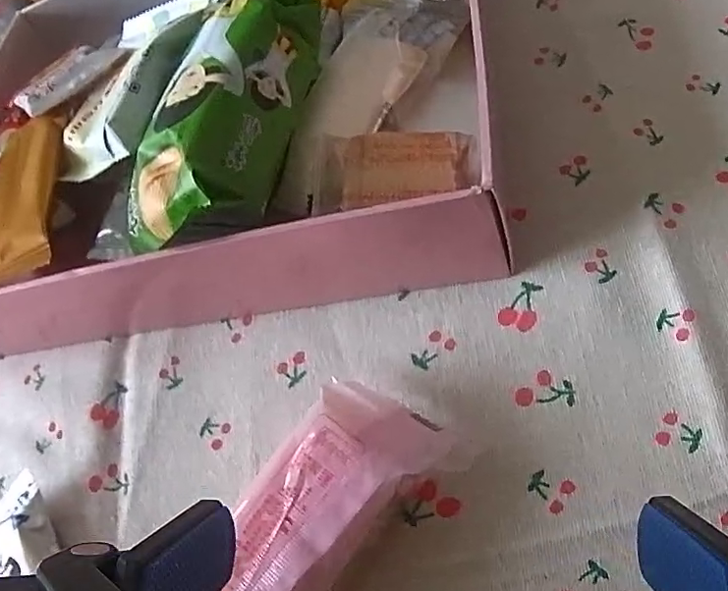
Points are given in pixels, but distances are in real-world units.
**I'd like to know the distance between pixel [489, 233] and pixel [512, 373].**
around 0.042 meters

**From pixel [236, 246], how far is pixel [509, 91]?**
around 0.124 meters

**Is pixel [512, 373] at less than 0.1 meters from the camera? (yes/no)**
no

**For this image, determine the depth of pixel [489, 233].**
around 0.209 meters

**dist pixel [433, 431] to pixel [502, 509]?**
around 0.029 meters

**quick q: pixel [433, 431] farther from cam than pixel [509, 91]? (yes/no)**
no

